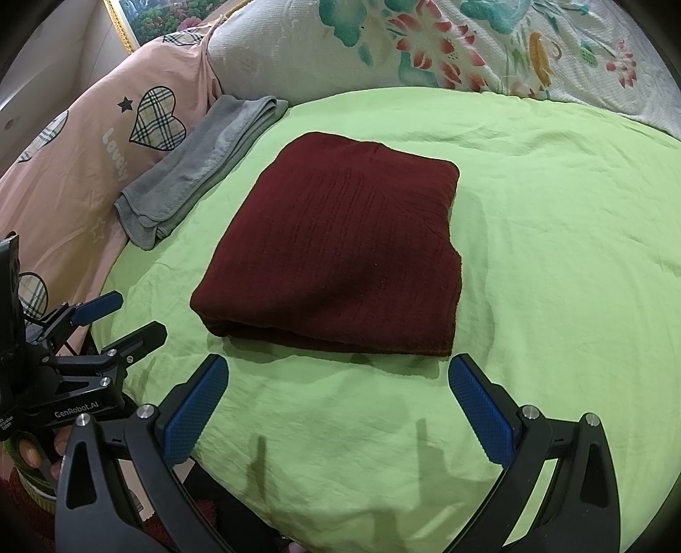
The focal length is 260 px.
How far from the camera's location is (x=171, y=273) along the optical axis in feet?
1.132

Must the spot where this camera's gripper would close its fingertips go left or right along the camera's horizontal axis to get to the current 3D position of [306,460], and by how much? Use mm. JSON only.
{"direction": "left", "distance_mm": 24}

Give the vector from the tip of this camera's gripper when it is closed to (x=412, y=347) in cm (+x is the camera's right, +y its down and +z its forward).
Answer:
(4.6, 0.6, 2.9)

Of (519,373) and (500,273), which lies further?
(500,273)

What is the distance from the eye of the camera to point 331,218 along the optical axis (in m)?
0.198

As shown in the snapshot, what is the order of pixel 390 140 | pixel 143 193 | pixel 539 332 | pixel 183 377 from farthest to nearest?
pixel 143 193
pixel 390 140
pixel 183 377
pixel 539 332

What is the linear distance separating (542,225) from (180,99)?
0.849 metres

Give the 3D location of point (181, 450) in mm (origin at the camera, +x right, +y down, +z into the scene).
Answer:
(-52, 57, 62)

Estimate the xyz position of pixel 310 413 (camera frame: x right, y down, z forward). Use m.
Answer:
(-0.020, 0.097, 0.174)

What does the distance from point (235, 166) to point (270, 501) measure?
59.0 centimetres

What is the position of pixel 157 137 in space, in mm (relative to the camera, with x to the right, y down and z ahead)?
(-481, -384, 497)

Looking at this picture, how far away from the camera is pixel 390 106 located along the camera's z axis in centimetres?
41.3

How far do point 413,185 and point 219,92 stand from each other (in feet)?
2.448

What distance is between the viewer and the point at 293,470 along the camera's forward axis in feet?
0.494

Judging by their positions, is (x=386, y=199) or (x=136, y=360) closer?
(x=136, y=360)

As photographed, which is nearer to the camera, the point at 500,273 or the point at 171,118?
the point at 500,273

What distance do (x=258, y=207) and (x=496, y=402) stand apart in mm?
230

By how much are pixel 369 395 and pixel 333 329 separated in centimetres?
5.4

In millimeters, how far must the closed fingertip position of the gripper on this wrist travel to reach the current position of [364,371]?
63

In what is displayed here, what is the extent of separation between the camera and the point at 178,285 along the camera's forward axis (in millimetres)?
321

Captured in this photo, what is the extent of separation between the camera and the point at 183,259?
14.08 inches

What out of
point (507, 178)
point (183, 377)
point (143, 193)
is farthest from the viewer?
point (143, 193)

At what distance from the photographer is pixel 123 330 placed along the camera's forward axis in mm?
309

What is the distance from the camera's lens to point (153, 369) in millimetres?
246

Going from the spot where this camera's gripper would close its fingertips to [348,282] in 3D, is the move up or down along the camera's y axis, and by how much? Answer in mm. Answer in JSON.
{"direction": "up", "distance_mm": 35}

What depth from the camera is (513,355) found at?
14.8 cm

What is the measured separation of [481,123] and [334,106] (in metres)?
0.314
